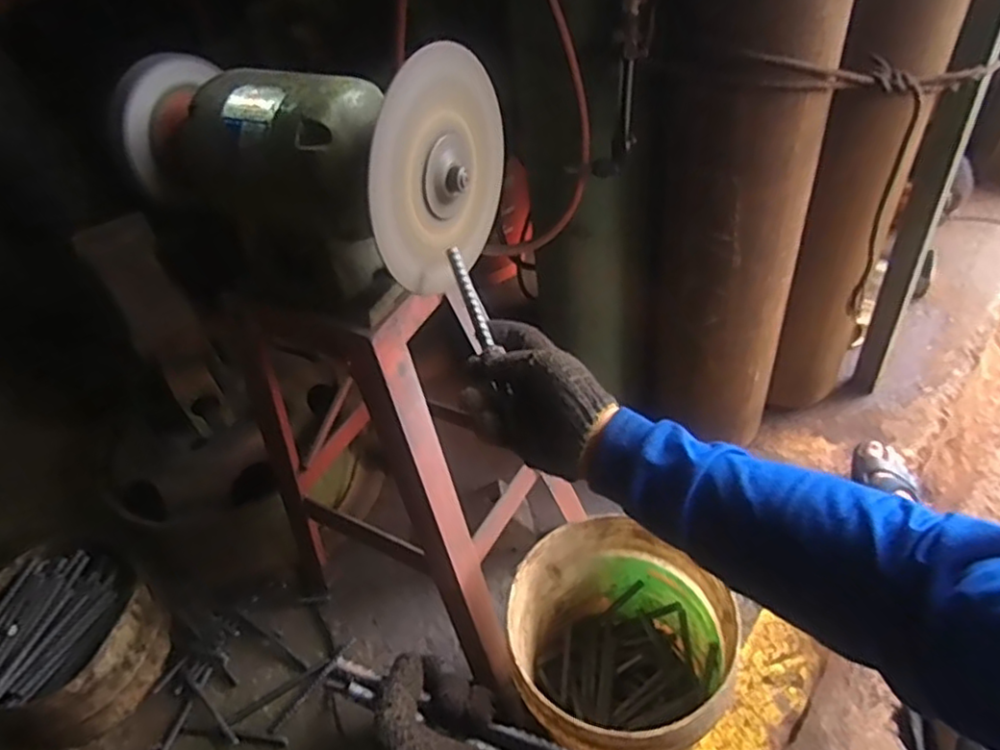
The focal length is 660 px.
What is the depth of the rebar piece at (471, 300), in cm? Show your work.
Edge pixels: (454, 247), (490, 350)
Actual size ≈ 10.1 cm
Size in pixels = √((490 - 454)² + (350 - 247)²) = 109 px
Depth = focal length · actual size / size in pixels = 660 · 10.1 / 109 = 61.2 cm
